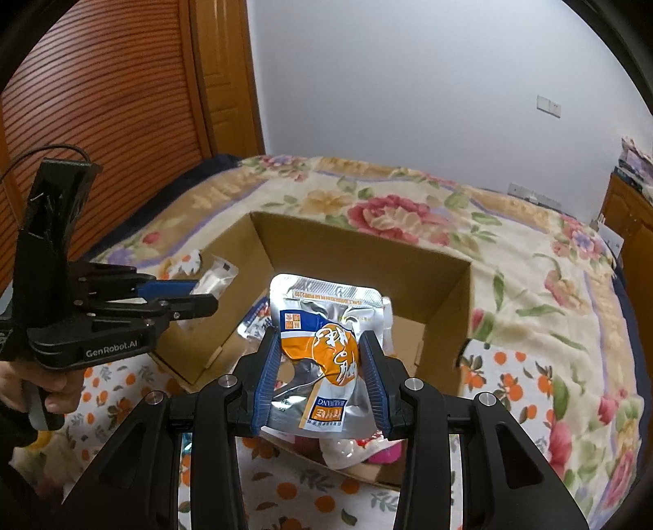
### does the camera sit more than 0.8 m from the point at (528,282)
no

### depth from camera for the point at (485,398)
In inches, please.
2.5 in

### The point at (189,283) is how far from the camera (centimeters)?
19.2 cm

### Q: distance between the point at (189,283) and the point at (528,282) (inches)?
23.3 in

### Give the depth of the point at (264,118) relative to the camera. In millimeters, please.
1646 mm

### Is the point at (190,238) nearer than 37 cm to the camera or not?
no

